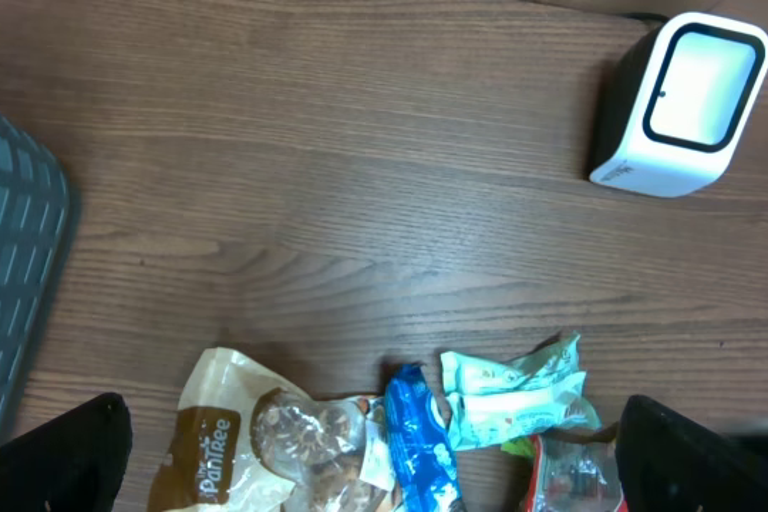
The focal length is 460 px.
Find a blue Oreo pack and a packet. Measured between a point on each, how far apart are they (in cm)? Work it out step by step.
Blue Oreo pack: at (424, 461), depth ≈ 35.2 cm
Packet: at (272, 447), depth ≈ 34.8 cm
Offset across the image ≈ 11.6 cm
Depth offset = 35.2 - 34.8 = 0.4 cm
Total distance = √(offset across the image² + depth offset²) = √(11.6² + 0.4²) = 11.6 cm
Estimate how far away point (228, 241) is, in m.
0.395
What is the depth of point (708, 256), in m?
0.418
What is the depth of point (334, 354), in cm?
39.4
